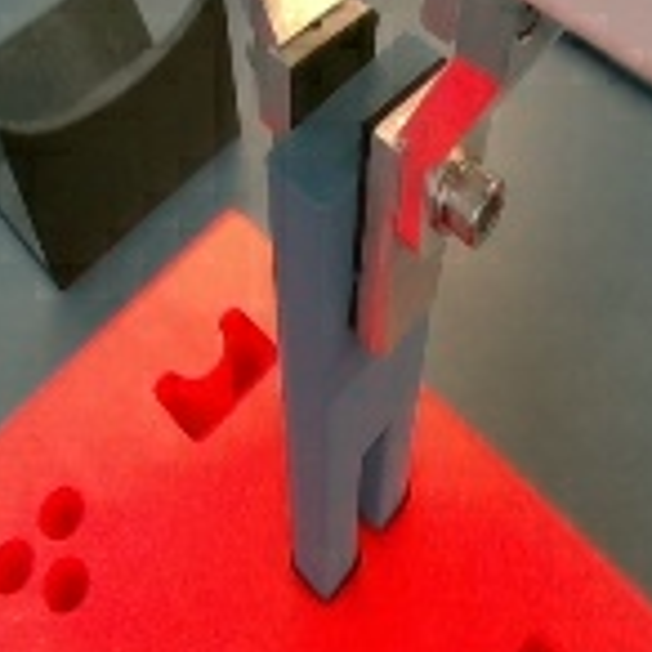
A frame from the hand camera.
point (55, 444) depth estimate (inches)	9.4
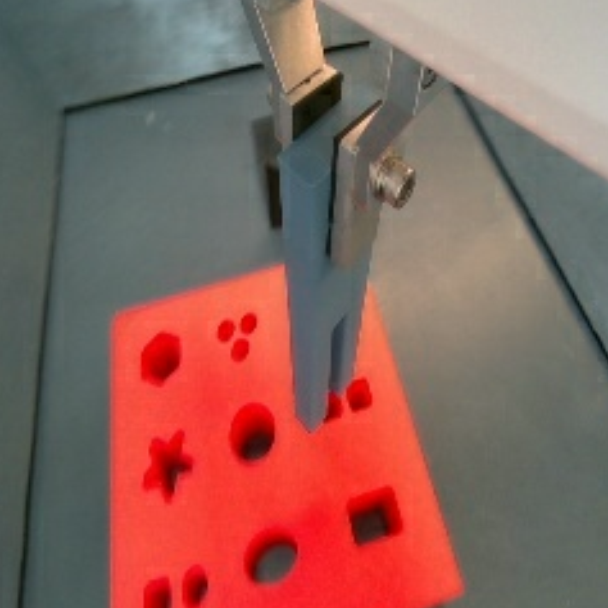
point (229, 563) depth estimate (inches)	10.7
